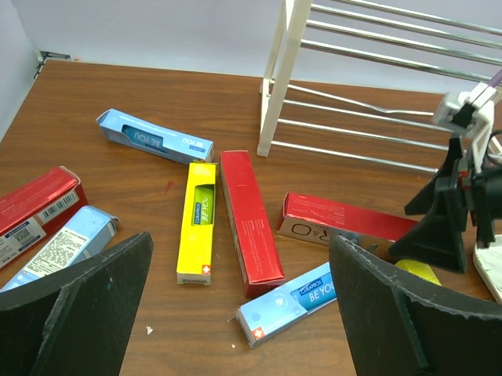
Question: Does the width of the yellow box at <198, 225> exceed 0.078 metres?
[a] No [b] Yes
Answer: a

